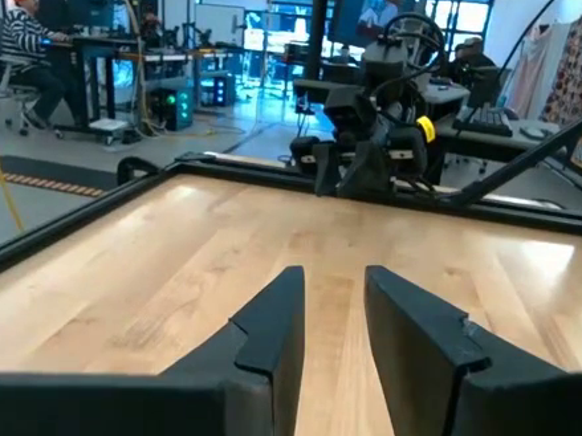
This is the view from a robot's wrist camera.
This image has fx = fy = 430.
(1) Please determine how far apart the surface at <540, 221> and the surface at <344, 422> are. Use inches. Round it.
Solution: 22 inches
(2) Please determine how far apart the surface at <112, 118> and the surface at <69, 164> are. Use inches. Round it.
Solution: 48 inches
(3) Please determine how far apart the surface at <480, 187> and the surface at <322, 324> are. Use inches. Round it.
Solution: 18 inches
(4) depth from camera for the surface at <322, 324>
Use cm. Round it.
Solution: 40 centimetres
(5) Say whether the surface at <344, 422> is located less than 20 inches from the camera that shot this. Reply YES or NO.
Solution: YES
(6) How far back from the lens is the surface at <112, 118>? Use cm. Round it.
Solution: 444 centimetres
